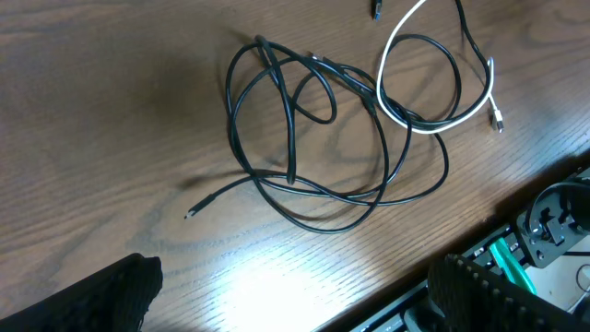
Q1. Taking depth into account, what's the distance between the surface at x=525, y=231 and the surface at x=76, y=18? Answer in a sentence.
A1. They're about 0.53 meters apart.

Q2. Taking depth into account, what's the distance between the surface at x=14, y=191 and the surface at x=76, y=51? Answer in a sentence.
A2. They're about 0.14 meters apart.

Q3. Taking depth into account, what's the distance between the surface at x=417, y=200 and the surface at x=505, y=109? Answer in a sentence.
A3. They're about 0.18 meters apart.

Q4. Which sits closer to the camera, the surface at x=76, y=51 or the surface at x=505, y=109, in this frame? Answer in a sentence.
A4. The surface at x=76, y=51 is closer.

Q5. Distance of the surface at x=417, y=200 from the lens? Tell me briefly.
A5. Maybe 0.35 meters.

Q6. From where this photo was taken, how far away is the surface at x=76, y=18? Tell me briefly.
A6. 0.28 meters from the camera.

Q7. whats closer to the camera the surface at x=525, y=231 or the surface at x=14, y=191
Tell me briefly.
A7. Closer: the surface at x=14, y=191

